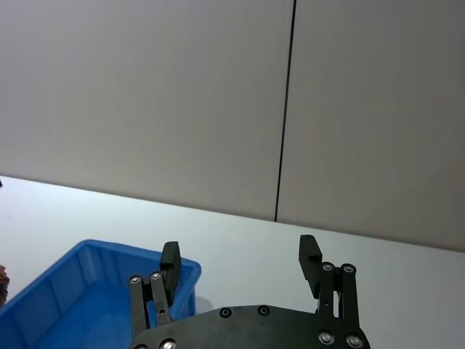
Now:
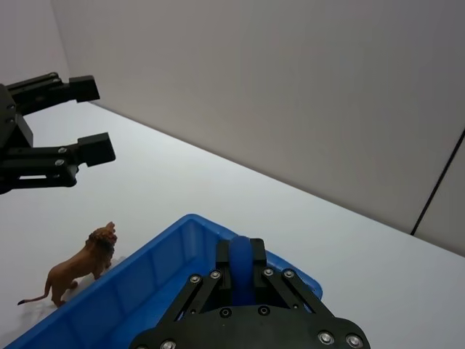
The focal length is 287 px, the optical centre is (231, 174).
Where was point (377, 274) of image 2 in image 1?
[251, 254]
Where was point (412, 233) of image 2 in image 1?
[275, 219]
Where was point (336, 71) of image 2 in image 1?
[191, 108]
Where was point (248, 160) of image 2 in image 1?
[138, 192]
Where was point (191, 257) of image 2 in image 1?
[93, 281]
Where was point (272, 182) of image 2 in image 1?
[162, 206]
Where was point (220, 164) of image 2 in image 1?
[112, 201]
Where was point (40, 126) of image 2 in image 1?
out of view
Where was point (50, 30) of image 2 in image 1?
out of view
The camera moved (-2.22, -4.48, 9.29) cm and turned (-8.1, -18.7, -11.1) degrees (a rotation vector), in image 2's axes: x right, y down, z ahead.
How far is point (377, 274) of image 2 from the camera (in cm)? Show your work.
In image 1: (251, 254)
Lens distortion: small
Corrected for the turn = (251, 254) rotated by (8.1, 18.7, 11.1) degrees = (335, 227)
Shift in y = 227 - 274 = -47 px
Pixels from centre = 227 - 174 = 53 px
Depth = (focal length * move down - pixels from centre * move ahead) / shift = (287 * (-4.48) - 53 * 9.29) / (-47) = (-1285.76 - 492.37) / (-47) = -1778.13 / (-47) = 37.8 cm
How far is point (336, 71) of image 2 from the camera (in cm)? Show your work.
In image 1: (191, 108)
Lens distortion: small
Corrected for the turn = (191, 108) rotated by (8.1, 18.7, 11.1) degrees = (304, 64)
Shift in x = 304 - 336 = -32 px
Pixels from centre = 304 - 231 = 73 px
Depth = (focal length * move right - pixels from centre * move ahead) / shift = (287 * (-2.22) - 73 * 9.29) / (-32) = (-637.14 - 678.17) / (-32) = -1315.31 / (-32) = 41.1 cm
